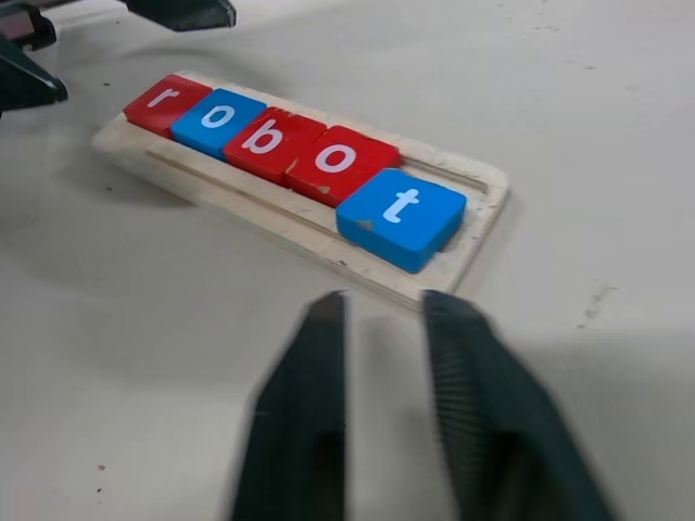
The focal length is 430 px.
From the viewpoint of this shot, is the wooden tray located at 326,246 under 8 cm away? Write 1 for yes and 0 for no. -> 0
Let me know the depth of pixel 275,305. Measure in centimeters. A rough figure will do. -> 13 cm
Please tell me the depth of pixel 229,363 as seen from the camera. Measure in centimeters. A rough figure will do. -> 12 cm
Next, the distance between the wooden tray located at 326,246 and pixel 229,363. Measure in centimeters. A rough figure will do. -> 5 cm
